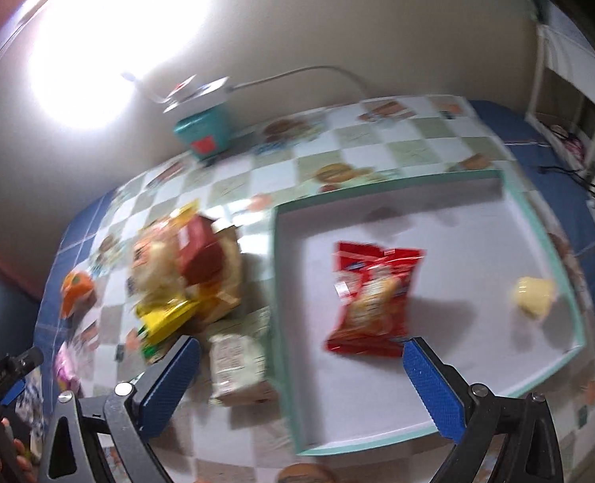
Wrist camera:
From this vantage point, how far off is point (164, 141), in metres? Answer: 0.436
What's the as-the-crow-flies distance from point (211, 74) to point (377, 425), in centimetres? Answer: 53.3
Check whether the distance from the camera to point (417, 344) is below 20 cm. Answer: yes
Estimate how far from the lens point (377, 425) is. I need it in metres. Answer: 0.144
